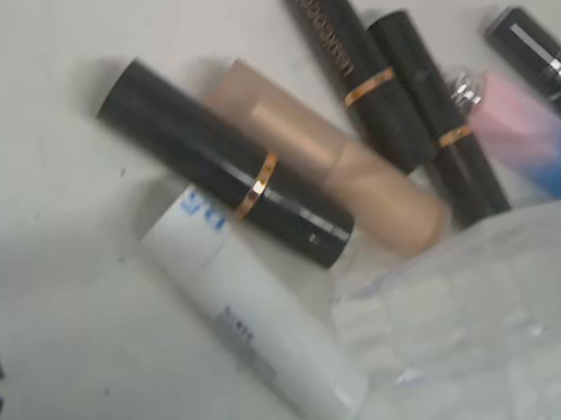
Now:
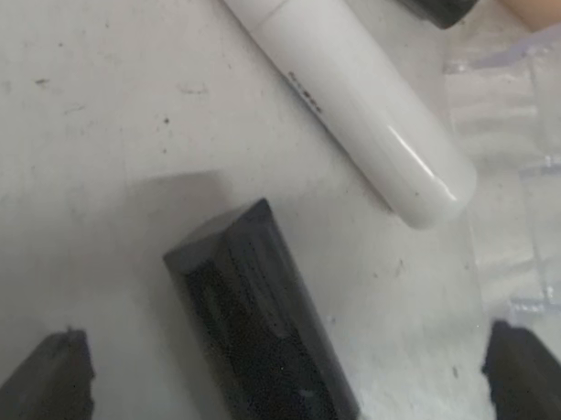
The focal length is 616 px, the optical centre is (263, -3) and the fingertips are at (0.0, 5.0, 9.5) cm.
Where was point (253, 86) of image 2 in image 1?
[185, 339]
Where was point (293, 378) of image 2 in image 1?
out of view
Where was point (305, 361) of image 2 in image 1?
out of view
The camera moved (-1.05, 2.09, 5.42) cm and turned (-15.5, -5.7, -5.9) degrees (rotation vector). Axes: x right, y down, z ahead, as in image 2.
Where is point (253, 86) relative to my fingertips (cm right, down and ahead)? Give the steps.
Same point in image 1: (185, 339)
Lens distortion: small, but non-square pixels can throw off triangulation
Depth ≈ 13.3 cm
Right of the camera = (x - centre x) · depth / focal length = (253 - 263) · 13.3 / 616 = -0.2 cm
Down from the camera = (y - centre y) · depth / focal length = (86 - (-3)) · 13.3 / 616 = 1.9 cm
Offset = (right, down, depth) - fingertips = (-0.2, 1.9, 13.3) - (0.0, 5.0, 9.5) = (-0.2, -3.1, 3.8) cm
Between the fingers? no
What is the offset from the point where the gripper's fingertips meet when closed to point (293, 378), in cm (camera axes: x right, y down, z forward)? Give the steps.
Same point in image 1: out of view, so can't triangulate
Depth ≈ 10.5 cm
Right of the camera ≈ 0.5 cm
Down from the camera ≈ 6.1 cm
Offset = (right, down, depth) - fingertips = (0.5, 6.1, 10.5) - (0.0, 5.0, 9.5) = (0.5, 1.1, 1.0) cm
Between the fingers? maybe
